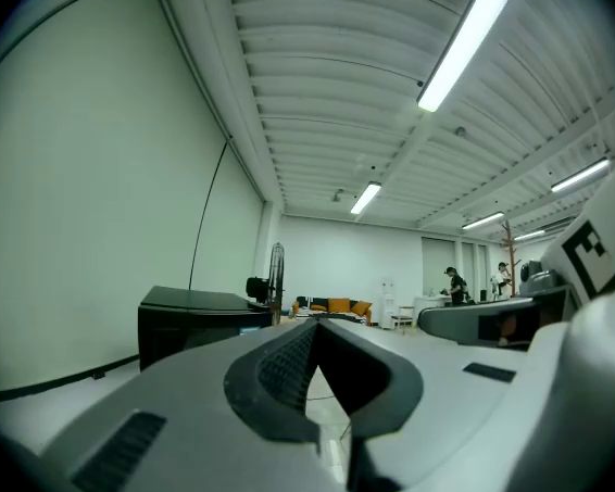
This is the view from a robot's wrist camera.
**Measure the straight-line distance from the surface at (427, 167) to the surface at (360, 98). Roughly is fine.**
5 ft

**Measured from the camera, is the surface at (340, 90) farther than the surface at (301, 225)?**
no

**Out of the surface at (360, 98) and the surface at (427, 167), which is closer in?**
the surface at (360, 98)

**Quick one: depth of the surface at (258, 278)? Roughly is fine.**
4 ft

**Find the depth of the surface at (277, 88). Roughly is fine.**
4 ft

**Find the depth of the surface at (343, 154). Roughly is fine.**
7 ft

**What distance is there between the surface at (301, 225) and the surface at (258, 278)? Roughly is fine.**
10 ft

